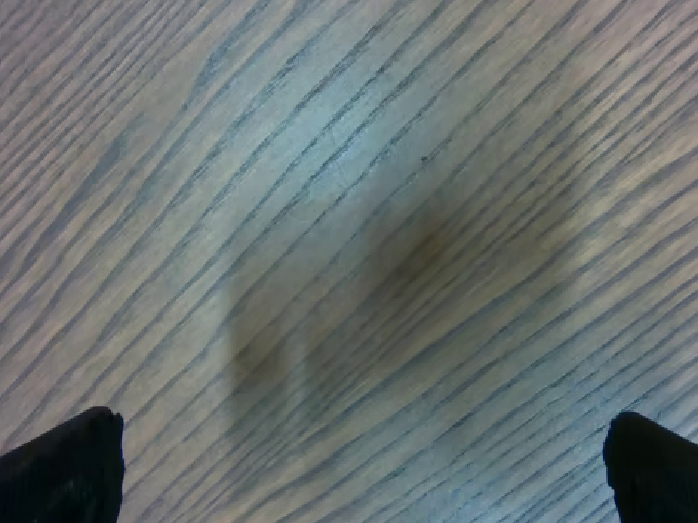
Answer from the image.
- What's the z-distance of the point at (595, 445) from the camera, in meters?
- around 0.16 meters
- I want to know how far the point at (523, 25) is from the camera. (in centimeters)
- around 15 centimeters
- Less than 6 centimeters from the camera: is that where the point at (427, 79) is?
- no
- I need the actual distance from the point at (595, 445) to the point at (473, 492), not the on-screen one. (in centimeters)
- around 5 centimeters
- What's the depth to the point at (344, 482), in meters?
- around 0.17 meters
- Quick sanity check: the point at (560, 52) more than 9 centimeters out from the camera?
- yes
